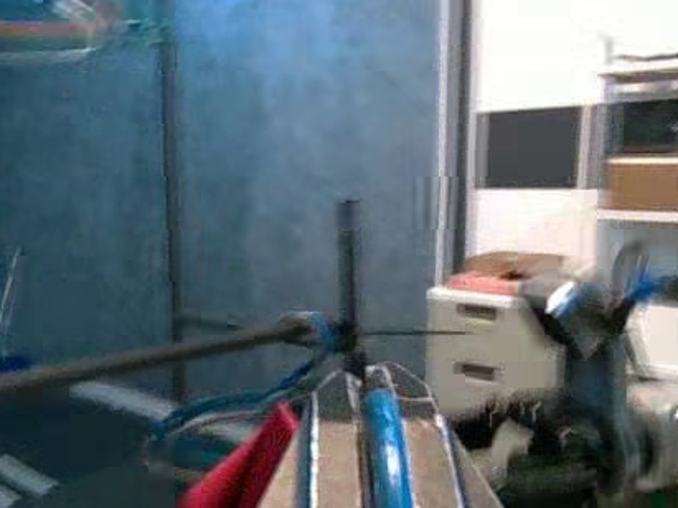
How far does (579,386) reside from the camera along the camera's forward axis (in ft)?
1.37

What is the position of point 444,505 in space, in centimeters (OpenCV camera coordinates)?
(1.2, 2.9, 7.8)

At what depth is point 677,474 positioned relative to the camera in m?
0.44

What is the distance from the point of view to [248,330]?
2.778ft

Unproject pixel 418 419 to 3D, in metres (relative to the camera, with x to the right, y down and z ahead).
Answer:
(0.010, 0.022, 0.088)

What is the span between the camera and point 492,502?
0.08 m

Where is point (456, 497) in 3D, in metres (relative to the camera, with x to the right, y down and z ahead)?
(0.014, 0.028, 0.079)

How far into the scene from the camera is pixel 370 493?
0.260ft

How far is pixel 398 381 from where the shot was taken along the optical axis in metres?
0.10

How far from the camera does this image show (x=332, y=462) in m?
0.08

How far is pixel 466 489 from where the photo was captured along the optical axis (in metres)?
0.08

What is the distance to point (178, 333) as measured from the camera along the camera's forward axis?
0.90 m
